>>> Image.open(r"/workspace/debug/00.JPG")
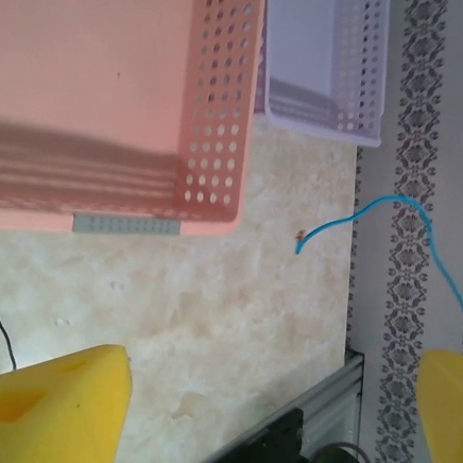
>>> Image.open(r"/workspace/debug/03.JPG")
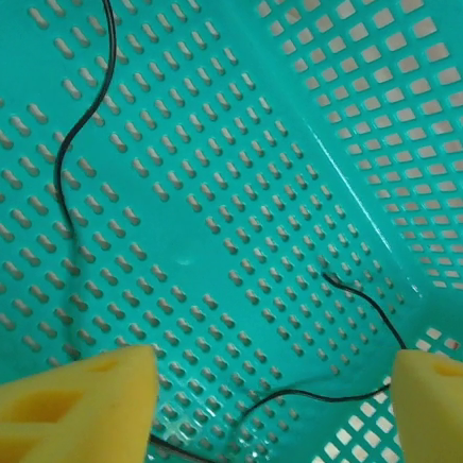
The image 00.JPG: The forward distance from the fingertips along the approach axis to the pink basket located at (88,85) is 260 mm.
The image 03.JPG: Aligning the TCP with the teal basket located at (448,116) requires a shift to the right.
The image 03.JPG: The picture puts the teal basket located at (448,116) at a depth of 176 mm.
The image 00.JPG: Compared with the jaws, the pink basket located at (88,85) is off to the left.
